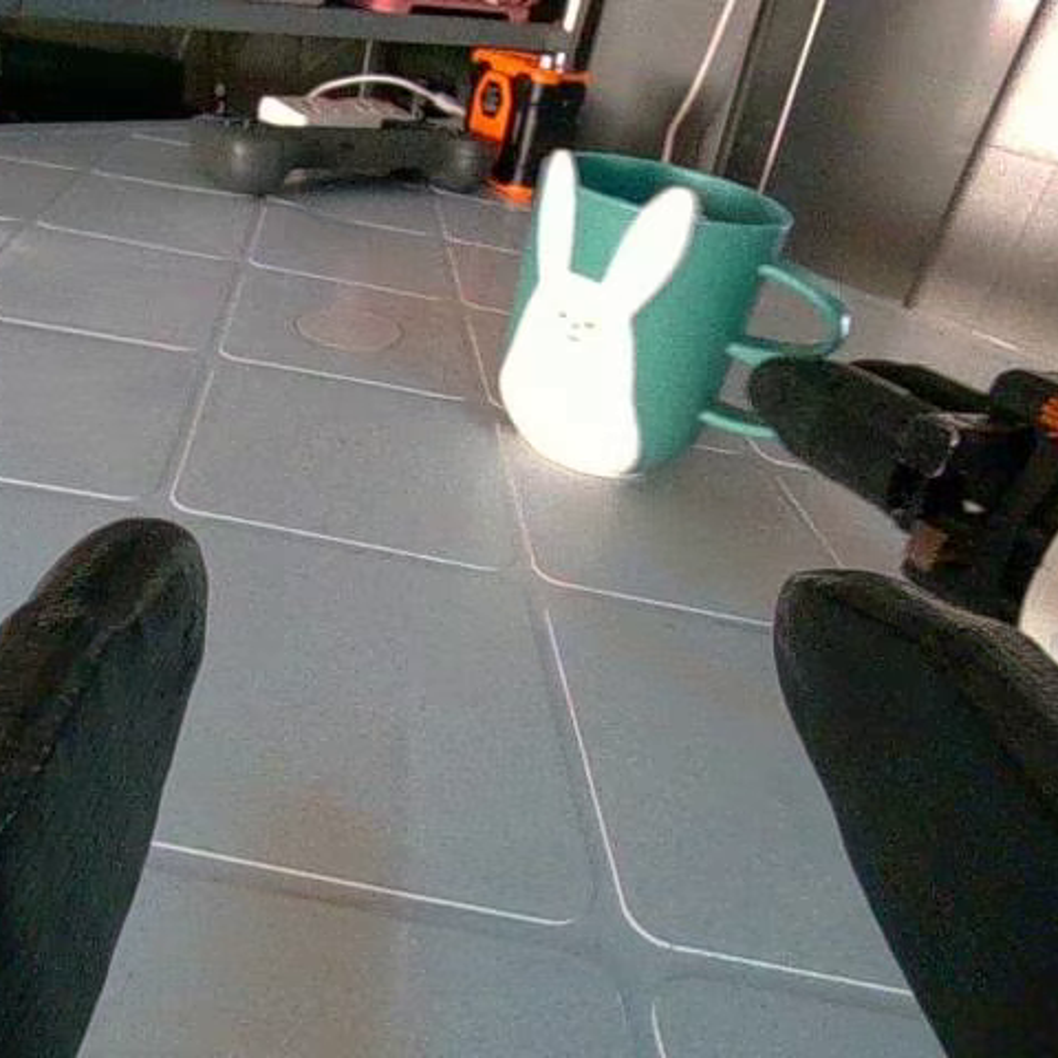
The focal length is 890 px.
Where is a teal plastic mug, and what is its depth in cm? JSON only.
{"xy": [642, 276], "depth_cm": 26.9}
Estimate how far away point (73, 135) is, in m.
0.591
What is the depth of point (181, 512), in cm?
25.5
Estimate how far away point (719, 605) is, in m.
0.264
